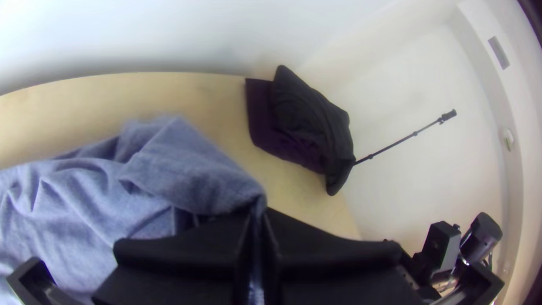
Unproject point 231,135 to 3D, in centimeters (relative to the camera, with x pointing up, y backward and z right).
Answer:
(2.8, -33.1, -6.5)

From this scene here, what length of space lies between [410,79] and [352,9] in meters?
1.172

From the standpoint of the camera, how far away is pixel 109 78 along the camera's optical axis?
20.0cm

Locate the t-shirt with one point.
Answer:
(193, 166)

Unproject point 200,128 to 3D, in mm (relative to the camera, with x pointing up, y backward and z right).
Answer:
(35, -287, -104)

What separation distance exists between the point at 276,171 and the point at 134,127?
25.6 cm

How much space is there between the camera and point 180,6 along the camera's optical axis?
272 mm

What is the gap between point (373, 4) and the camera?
1.832 ft

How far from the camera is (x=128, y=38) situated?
25.8cm

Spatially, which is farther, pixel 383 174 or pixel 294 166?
pixel 383 174

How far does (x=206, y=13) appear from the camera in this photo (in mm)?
326

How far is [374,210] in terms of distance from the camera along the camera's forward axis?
1.680 metres

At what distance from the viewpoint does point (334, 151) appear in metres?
0.414

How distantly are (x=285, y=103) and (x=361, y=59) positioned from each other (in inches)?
45.23

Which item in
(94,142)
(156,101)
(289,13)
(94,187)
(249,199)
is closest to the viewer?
(249,199)

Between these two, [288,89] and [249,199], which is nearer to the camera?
[249,199]

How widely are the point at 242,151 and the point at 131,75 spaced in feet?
0.714

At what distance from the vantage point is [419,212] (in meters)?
1.428
